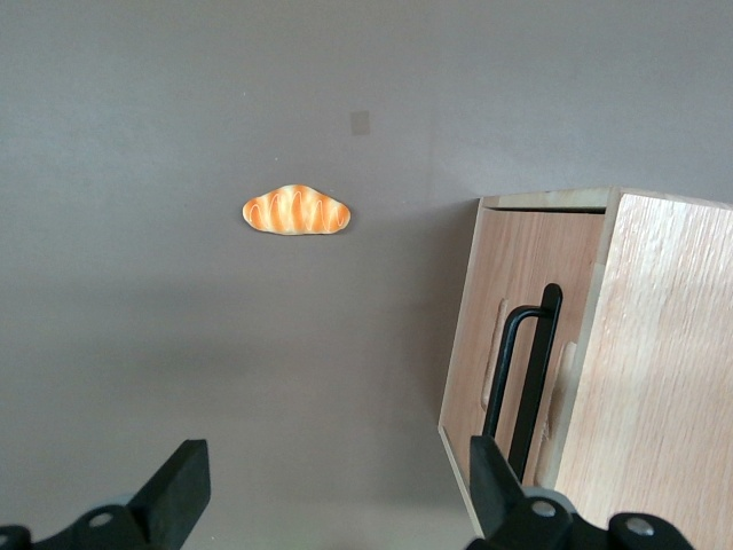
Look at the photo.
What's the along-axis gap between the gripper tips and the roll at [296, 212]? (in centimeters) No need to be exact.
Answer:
41
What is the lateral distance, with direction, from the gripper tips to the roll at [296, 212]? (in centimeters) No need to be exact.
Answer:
left by 8
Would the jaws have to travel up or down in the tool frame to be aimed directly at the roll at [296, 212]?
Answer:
up
